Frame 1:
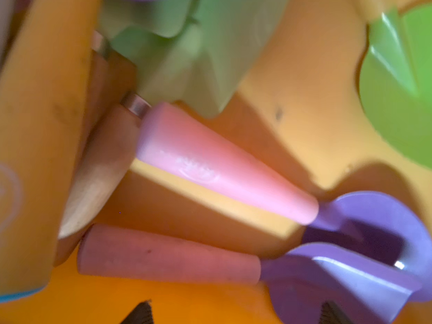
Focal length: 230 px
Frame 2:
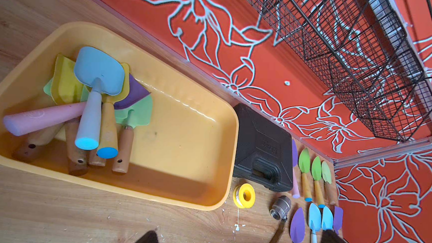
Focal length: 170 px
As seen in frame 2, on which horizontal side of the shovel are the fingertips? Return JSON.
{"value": "right"}
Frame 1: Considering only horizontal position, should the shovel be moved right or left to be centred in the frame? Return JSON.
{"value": "left"}
